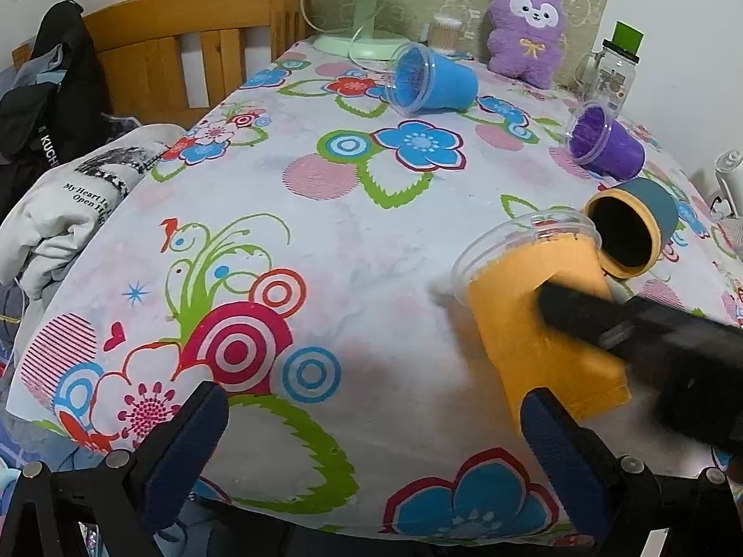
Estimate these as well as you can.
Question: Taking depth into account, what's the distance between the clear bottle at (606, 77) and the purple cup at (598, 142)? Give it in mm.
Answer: 314 mm

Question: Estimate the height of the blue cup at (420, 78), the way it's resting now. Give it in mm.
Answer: It's 62 mm tall.

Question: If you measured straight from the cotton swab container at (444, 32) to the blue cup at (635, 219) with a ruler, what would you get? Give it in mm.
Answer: Straight line: 497 mm.

